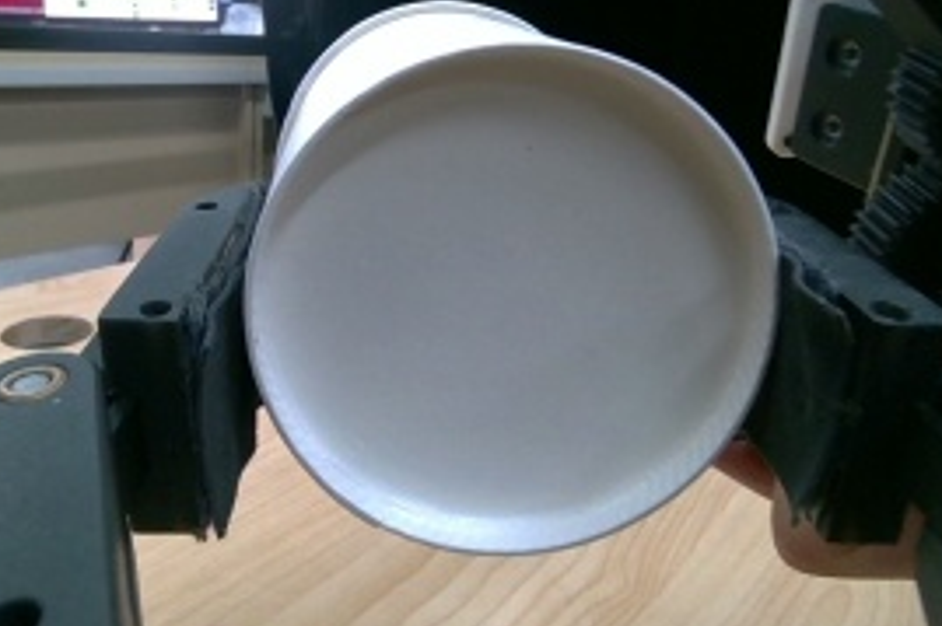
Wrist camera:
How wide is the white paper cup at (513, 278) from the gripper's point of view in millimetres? 58
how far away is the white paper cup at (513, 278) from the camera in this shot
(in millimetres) 86
